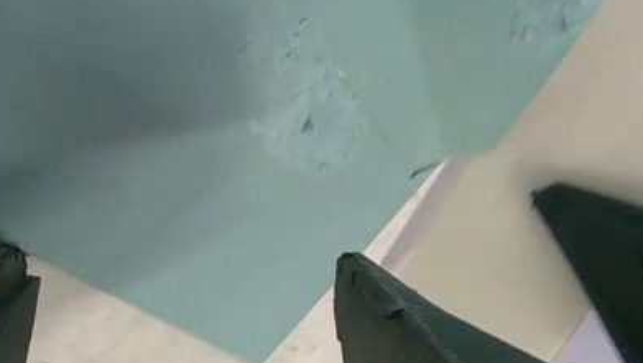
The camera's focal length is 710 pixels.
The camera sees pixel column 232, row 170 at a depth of 7.3 inches.
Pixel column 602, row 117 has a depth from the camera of 10.7 inches.
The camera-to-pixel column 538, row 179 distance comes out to 11.1 inches.
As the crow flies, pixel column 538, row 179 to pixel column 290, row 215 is 4.2 inches.
